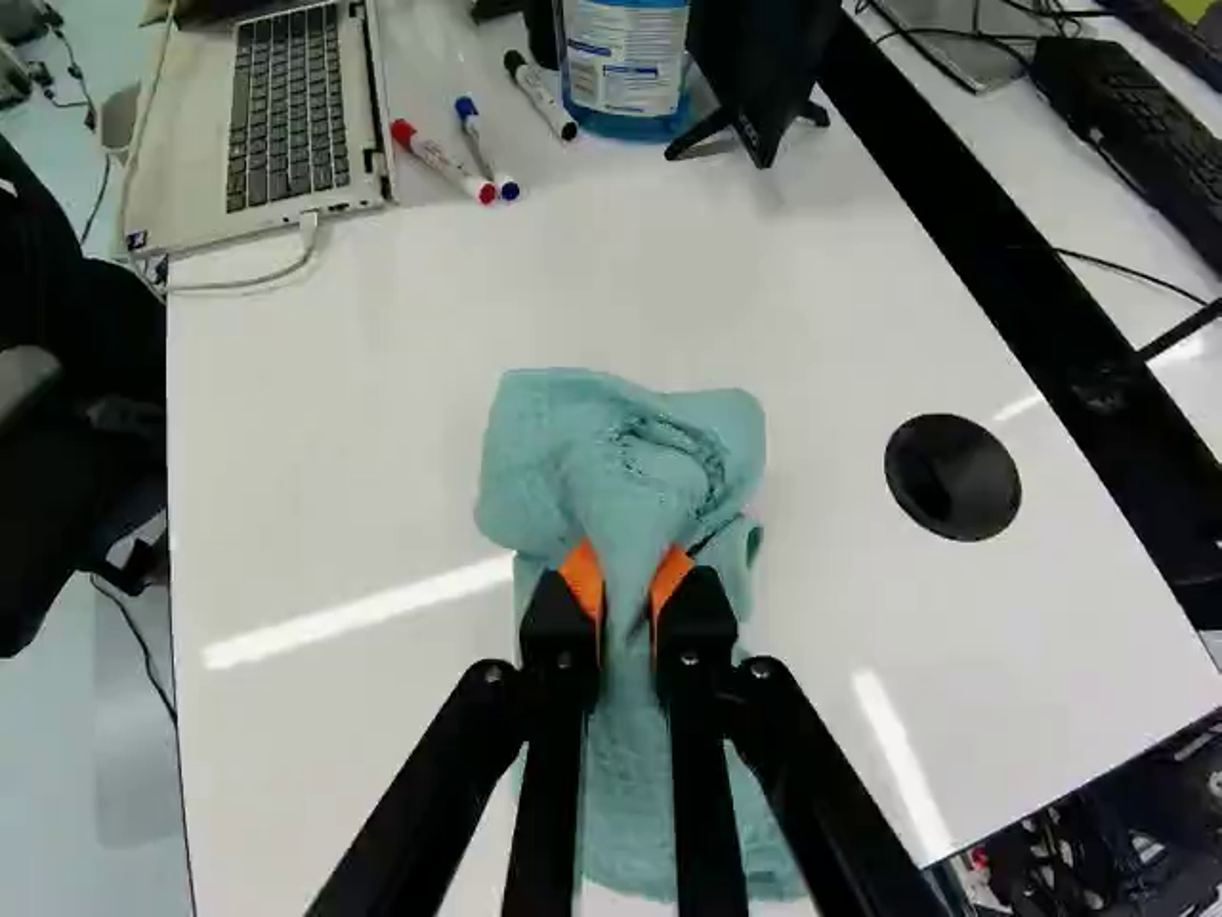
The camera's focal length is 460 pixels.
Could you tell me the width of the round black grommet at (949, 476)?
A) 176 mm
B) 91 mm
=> B) 91 mm
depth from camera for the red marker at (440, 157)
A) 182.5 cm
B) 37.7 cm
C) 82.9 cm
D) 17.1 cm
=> B) 37.7 cm
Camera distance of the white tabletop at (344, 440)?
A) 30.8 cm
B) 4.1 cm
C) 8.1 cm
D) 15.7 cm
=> A) 30.8 cm
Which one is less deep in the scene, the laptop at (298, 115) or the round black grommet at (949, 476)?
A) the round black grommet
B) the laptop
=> A) the round black grommet
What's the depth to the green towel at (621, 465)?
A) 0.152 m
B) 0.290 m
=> A) 0.152 m
